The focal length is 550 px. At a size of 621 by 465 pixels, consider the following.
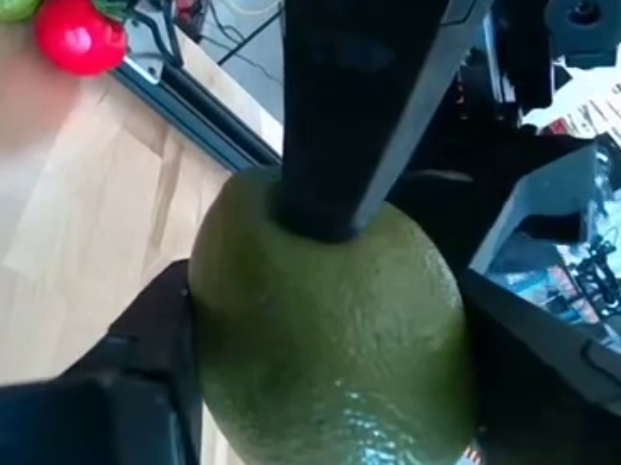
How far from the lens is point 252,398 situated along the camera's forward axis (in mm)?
83

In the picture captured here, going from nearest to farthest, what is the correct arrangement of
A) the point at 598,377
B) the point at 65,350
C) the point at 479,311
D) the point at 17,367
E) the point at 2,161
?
1. the point at 598,377
2. the point at 479,311
3. the point at 17,367
4. the point at 65,350
5. the point at 2,161

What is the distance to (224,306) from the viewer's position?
0.283 feet

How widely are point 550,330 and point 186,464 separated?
0.187 ft

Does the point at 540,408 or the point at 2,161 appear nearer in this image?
the point at 540,408

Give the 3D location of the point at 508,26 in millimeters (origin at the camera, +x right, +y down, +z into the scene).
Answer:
(50, -53, 140)

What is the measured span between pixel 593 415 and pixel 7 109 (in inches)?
16.00

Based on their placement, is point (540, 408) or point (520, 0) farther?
point (520, 0)

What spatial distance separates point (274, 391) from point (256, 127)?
0.657 m

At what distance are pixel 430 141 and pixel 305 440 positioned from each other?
0.098 meters

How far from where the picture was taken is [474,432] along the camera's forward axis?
92 mm

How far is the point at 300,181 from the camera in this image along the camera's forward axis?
3.33 inches

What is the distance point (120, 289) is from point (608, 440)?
0.354m

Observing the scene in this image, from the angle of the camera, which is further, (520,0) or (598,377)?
(520,0)

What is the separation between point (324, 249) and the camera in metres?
0.086

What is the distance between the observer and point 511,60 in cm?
14.7

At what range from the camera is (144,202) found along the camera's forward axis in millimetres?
449

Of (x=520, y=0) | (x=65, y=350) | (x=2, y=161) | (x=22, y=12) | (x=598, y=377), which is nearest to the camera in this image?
(x=598, y=377)

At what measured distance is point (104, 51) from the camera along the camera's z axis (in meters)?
0.437

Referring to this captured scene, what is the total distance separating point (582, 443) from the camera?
0.233 ft

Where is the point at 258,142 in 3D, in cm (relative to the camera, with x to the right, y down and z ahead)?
(-6.4, -10.8, 65.5)

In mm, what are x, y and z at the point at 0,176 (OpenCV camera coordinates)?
(-198, -36, 340)

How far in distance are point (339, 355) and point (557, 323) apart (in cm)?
3.3
